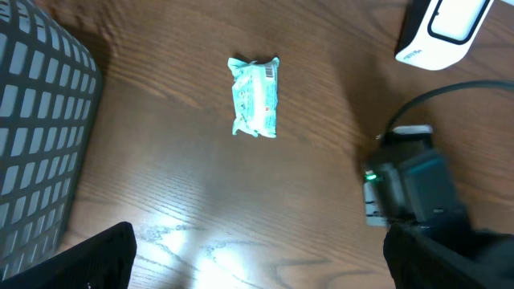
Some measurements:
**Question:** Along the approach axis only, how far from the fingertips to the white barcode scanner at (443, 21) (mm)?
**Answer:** 341 millimeters

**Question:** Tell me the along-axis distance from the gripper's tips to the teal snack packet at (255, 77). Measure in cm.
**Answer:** 31.7 centimeters

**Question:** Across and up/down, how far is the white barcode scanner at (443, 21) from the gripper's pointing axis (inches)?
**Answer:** Right by 10.5 inches, then up by 2.6 inches

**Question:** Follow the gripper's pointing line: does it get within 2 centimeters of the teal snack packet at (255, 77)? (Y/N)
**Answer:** Y

